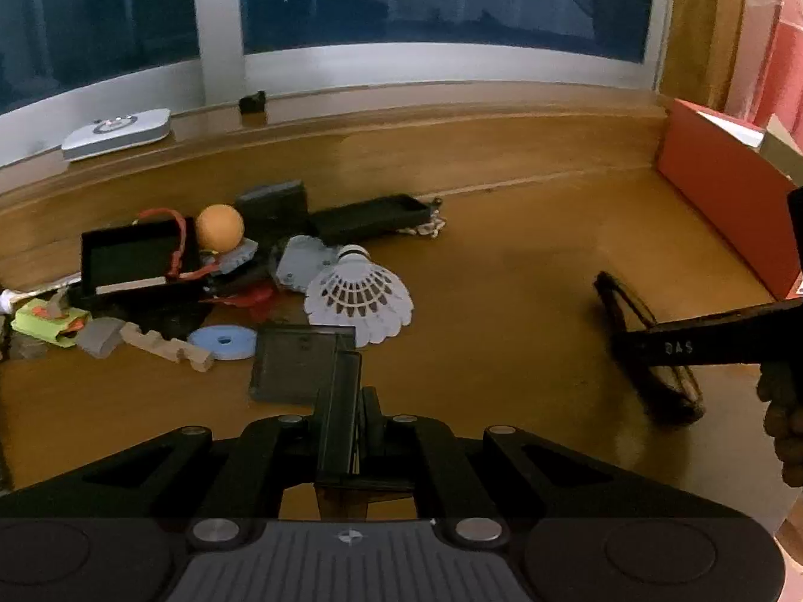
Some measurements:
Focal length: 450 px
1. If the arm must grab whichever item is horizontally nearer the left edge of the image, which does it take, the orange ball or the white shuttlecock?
The orange ball
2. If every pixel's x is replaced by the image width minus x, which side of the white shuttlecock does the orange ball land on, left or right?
Right
